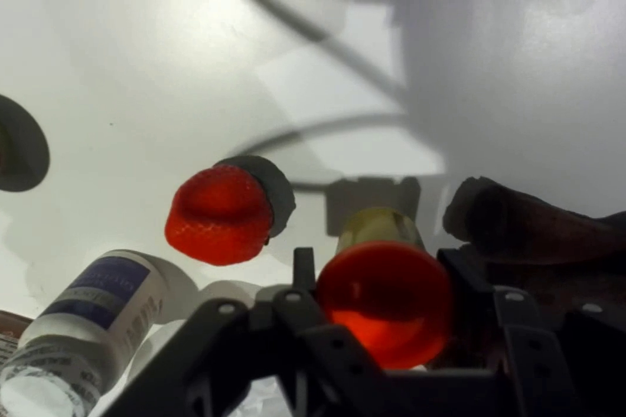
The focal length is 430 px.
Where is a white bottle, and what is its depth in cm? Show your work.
Position in the image: (80, 341)
Endpoints: (44, 311), (120, 374)
Apparent size = sqrt((120 - 44)^2 + (374 - 311)^2) = 99 px
Real size: about 4.4 cm
Depth = focal length * real size / apparent size = 430 * 4.4 / 99 = 19.1 cm
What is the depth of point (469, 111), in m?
0.189
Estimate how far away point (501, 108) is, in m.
0.187
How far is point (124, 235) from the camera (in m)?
0.235
